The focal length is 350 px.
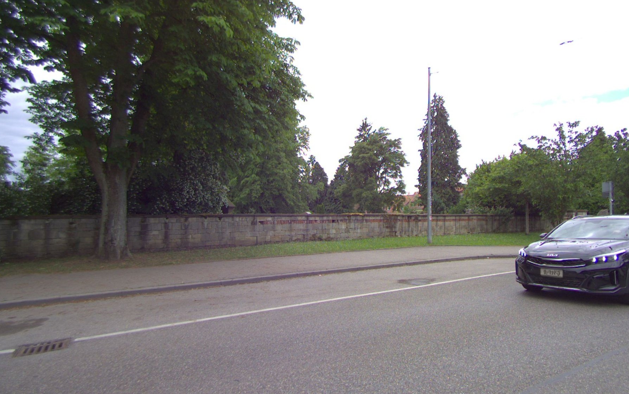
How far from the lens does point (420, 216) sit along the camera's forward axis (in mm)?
21045

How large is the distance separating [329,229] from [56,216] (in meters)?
11.0

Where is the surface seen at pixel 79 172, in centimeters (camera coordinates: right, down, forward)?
(-875, -87, 1296)

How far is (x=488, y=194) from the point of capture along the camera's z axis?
80.3ft

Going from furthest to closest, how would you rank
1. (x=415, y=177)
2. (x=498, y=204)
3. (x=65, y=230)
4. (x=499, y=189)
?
(x=415, y=177), (x=498, y=204), (x=499, y=189), (x=65, y=230)

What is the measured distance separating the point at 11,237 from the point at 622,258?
614 inches

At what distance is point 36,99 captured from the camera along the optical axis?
13804 millimetres

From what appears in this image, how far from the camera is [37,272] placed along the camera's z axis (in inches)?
326

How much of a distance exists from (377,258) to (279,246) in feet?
12.8

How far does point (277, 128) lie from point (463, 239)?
424 inches

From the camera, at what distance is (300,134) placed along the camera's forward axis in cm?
4092

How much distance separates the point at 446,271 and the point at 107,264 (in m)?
9.35

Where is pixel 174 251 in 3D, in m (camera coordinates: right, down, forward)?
(-4.87, 1.81, 12.04)

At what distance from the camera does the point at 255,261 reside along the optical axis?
10.4 metres

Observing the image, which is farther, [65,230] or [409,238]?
[409,238]

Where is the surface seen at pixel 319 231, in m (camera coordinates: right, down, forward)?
(0.22, 1.63, 16.94)

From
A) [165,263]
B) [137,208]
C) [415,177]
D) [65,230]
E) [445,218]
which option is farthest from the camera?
[415,177]

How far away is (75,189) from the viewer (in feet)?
43.7

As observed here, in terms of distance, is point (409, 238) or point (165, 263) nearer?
point (165, 263)

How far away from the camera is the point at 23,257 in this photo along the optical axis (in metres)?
10.7

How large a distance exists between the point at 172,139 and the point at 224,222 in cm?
509

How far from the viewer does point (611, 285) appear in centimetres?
583

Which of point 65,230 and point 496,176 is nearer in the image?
point 65,230
